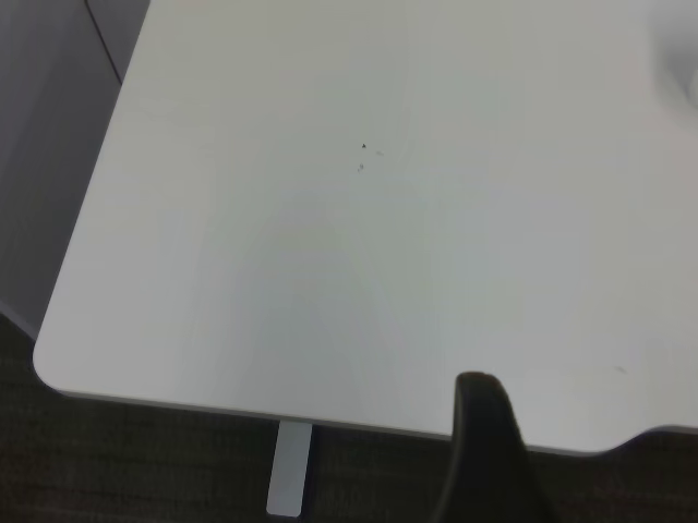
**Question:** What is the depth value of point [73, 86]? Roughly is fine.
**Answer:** Roughly 107 centimetres.

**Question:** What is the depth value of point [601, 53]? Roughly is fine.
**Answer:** Roughly 62 centimetres.

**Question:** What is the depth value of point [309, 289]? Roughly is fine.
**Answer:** Roughly 52 centimetres.

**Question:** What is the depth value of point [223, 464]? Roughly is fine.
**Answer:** Roughly 140 centimetres.

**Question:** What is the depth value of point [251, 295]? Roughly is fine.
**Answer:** Roughly 51 centimetres.

